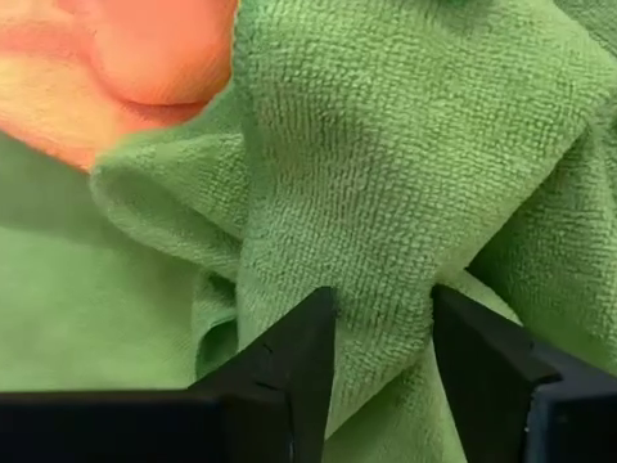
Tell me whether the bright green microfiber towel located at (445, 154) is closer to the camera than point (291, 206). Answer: Yes
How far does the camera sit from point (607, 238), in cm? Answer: That's 11.1cm.
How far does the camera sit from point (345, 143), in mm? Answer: Looks like 97mm.
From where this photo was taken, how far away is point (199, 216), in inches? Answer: Point (199, 216) sits about 5.8in away.
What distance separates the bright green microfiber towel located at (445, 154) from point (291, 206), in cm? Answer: Looks like 4.3cm.
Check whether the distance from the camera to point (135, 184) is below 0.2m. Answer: Yes
